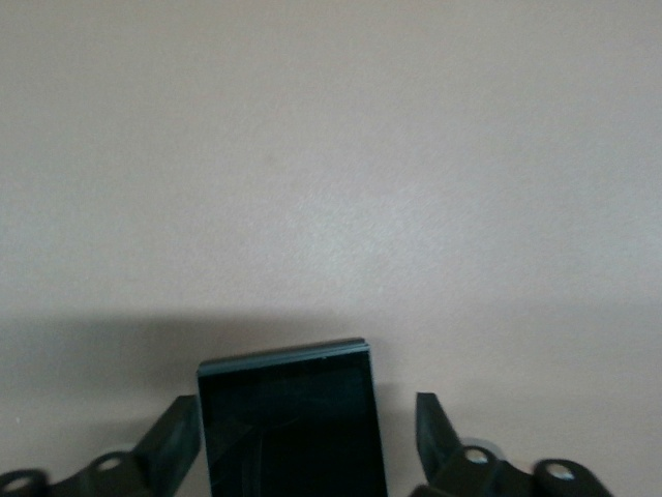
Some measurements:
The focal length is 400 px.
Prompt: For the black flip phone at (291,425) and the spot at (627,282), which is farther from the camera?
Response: spot at (627,282)

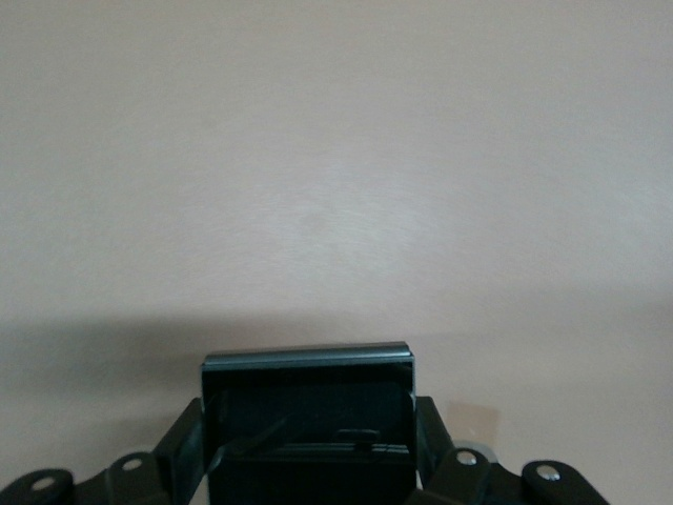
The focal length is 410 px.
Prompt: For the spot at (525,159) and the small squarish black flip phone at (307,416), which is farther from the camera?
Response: spot at (525,159)

